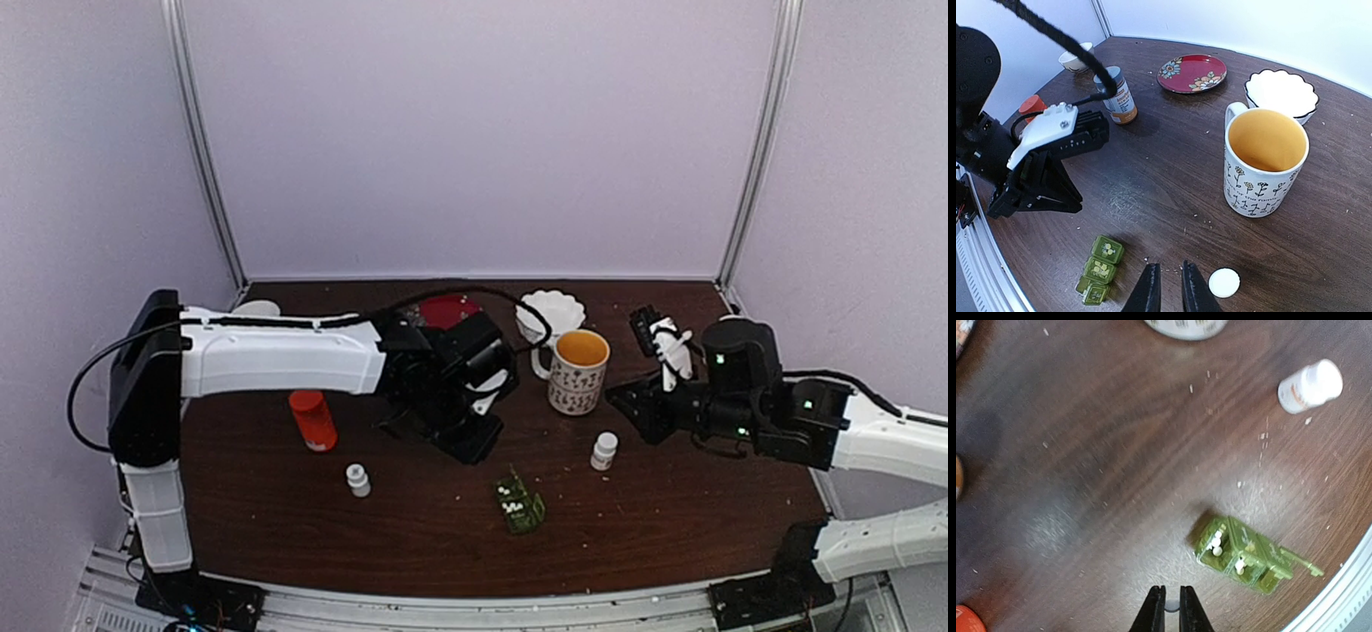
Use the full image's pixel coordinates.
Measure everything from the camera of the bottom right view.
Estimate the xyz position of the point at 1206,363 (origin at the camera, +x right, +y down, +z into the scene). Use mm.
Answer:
(32, -105, 172)

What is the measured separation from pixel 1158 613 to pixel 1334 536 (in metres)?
0.235

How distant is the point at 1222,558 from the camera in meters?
0.173

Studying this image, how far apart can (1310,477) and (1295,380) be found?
3.81 inches

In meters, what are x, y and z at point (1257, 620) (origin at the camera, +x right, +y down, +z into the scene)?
(0.096, 0.150, 0.193)

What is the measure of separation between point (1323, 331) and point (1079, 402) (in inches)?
11.91

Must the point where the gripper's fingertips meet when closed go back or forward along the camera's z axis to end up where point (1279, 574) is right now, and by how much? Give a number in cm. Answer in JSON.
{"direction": "forward", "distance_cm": 3.3}

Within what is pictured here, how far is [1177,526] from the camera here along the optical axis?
17.7 cm

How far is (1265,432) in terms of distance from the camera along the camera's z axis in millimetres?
182

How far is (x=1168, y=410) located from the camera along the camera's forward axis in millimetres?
171

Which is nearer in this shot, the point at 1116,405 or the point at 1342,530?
the point at 1116,405

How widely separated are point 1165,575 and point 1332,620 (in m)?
0.262

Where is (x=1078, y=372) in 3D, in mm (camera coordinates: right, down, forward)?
(-78, -93, 160)

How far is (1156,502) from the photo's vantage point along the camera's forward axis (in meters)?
0.173

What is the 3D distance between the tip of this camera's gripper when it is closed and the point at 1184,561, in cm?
8.8

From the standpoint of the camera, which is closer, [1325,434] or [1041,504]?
[1041,504]

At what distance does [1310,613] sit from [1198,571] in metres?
0.178

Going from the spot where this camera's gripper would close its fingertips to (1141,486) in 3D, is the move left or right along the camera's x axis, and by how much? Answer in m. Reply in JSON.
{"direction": "left", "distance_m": 0.023}

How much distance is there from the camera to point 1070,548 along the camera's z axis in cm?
16.7

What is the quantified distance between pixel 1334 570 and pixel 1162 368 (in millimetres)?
295

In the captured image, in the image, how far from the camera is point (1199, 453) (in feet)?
0.576

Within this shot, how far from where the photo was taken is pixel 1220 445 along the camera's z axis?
17.7cm

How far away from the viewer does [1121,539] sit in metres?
0.172

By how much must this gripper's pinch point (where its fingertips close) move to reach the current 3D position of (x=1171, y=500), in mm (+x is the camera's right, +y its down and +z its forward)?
(0, -39, 82)

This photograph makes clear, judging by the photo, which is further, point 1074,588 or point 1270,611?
point 1270,611
